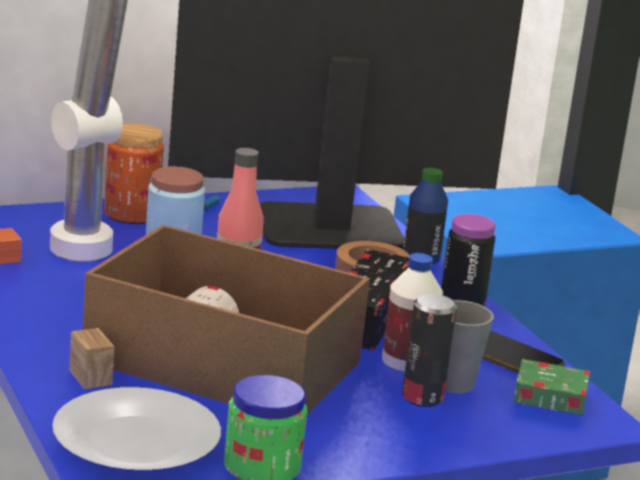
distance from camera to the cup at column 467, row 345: 202 centimetres
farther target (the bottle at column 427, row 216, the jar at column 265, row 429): The bottle
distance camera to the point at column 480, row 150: 252 centimetres
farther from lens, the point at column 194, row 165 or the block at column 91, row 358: The point at column 194, row 165
